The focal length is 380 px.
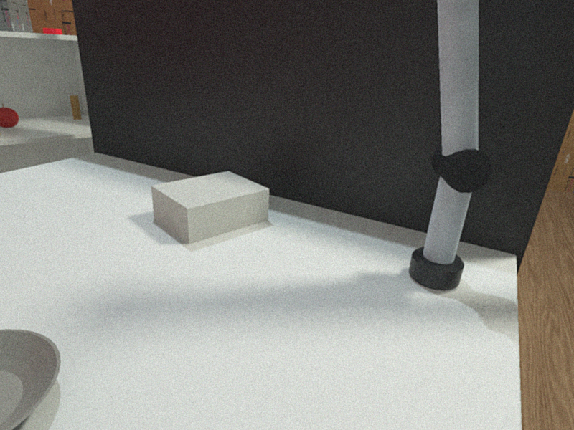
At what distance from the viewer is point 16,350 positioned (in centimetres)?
36.0

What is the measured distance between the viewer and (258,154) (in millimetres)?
803

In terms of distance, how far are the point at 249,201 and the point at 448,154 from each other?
1.072 feet

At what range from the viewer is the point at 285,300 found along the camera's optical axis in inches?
18.84

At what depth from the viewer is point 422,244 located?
2.109 feet

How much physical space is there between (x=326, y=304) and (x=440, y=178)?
21.6cm

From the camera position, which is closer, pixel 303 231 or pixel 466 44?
pixel 466 44

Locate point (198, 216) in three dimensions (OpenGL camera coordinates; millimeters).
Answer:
(-138, -2, -593)

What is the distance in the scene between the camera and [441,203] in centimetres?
49.0

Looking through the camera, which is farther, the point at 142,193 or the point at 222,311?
the point at 142,193

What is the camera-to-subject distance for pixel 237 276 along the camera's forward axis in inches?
20.55

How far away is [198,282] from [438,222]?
32.5 cm

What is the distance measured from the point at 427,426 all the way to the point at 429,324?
0.471ft

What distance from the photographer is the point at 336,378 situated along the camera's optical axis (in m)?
0.37

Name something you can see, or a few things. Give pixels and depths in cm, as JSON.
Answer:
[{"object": "box", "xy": [209, 205], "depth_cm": 60.2}]

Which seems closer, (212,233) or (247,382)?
(247,382)

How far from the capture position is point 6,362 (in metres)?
0.35

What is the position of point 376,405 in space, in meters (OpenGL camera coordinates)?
(0.080, -0.171, -0.342)
